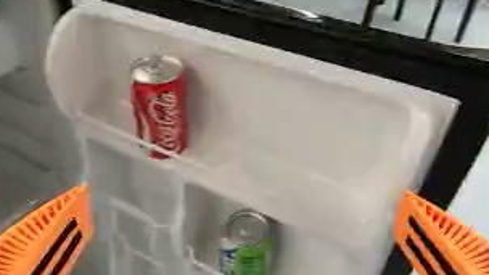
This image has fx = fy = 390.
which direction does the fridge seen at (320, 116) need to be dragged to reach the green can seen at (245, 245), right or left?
left

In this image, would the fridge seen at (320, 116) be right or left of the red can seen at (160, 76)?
right

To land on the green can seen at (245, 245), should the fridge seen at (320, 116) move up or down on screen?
down

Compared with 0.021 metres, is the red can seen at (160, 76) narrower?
no

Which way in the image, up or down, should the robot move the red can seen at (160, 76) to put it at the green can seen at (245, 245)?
down

